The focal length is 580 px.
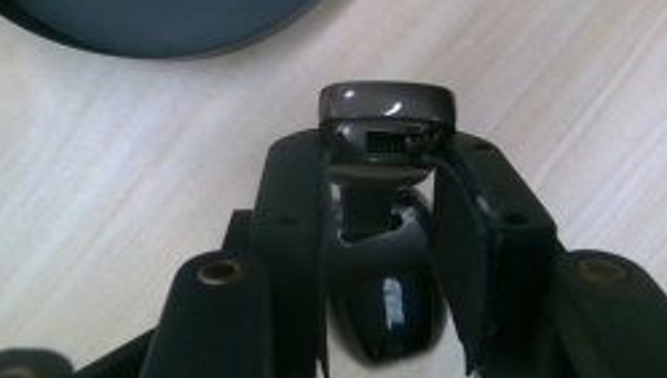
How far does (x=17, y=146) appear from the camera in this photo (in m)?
0.193

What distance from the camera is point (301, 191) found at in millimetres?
85

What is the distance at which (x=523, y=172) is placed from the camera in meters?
0.211

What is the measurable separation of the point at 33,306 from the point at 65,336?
0.015m

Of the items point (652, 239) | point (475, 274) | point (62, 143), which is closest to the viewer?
point (475, 274)

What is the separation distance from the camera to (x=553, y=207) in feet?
0.702

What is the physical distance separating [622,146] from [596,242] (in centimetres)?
3.7

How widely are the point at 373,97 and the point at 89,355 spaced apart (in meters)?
0.157

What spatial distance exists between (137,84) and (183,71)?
0.052ft

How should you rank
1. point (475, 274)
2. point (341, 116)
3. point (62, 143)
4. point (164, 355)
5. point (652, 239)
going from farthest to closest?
1. point (652, 239)
2. point (62, 143)
3. point (341, 116)
4. point (475, 274)
5. point (164, 355)

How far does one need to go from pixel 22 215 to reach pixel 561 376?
0.183 m

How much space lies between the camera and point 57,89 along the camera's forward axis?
7.51 inches

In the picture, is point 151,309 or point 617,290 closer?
point 617,290

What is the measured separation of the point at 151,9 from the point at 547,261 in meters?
0.159

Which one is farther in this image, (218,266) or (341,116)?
(341,116)

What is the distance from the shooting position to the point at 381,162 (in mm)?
102

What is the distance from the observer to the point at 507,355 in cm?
8.3

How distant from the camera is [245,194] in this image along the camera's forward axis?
7.99 inches

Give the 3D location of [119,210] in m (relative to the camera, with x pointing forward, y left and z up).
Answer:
(0.200, 0.074, -0.007)

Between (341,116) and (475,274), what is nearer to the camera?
(475,274)

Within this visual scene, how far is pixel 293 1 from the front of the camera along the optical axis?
0.632 ft

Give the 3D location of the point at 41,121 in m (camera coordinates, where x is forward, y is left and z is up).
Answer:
(0.192, 0.098, 0.023)

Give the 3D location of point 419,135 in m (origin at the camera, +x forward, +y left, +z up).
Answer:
(0.102, -0.015, 0.010)
